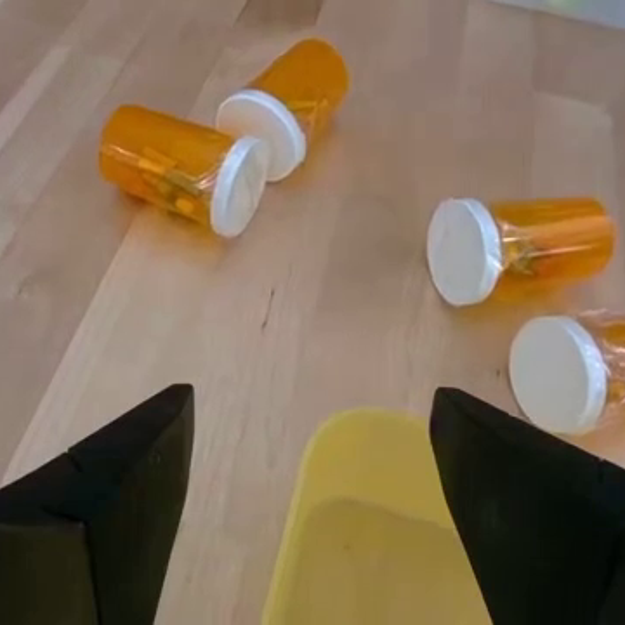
how far is the white cap at pixel (558,367) off the gripper centerline, left or right? A rough figure will do. 10 centimeters right.
Sideways move to line up with the yellow vial at pixel (186,167), please. A rough figure will do. 4 centimeters left.
How far should you strafe to line up with the orange white-capped bottle at pixel (514,249)? A rough figure will do. 9 centimeters right.
how much up/down does the arm need to go, in the gripper frame, to face the yellow vial at pixel (186,167) straight on
A rough figure will do. 3 centimeters up.
What's the remaining forward stroke to the orange white-capped bottle at pixel (514,249)? A rough figure will do. Around 13 centimeters.
I need the approach-axis distance from the fingertips to the yellow vial at pixel (186,167). A rough figure will do. Around 16 centimeters.
